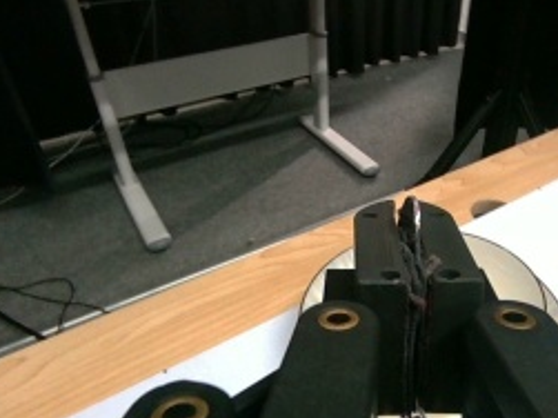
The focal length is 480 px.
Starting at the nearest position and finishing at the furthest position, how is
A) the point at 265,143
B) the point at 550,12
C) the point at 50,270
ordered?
the point at 550,12 → the point at 50,270 → the point at 265,143

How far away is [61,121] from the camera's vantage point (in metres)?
1.946

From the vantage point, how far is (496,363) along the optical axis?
6.2 centimetres

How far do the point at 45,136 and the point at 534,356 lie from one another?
211.2 cm

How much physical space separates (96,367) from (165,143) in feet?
5.408

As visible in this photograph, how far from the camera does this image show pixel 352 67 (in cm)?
243.3

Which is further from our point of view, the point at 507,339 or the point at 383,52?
the point at 383,52

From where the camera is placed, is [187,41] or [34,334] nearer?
[34,334]

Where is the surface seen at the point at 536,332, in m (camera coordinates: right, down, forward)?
(0.038, 0.018, 0.065)

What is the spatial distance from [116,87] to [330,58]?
1164 mm

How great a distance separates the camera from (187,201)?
1.630 metres

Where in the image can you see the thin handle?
[410,214]

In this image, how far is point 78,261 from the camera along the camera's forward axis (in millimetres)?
1431

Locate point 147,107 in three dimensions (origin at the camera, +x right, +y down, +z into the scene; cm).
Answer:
(-41.1, -32.3, 164.1)

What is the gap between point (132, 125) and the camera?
209.3 centimetres

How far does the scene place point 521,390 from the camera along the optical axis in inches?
2.16

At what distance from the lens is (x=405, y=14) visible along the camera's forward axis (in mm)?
2461

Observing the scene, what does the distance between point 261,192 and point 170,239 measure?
35.0 centimetres

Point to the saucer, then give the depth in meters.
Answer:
(516, 272), 0.283 meters
